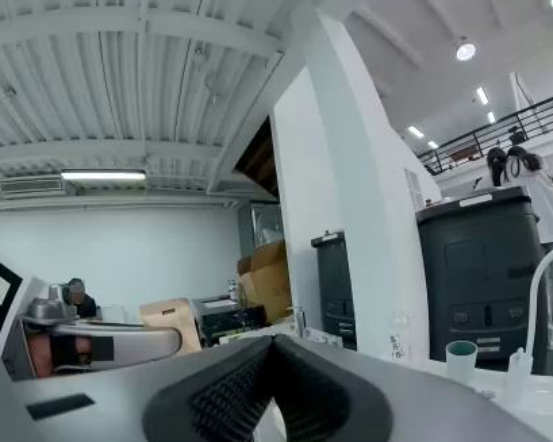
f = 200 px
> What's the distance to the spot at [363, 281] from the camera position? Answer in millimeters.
709 mm
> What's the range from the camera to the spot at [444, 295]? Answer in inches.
26.2 in
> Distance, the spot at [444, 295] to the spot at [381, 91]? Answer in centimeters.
593.8 cm
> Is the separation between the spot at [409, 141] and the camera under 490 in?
Yes
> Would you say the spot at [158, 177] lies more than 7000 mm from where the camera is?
No
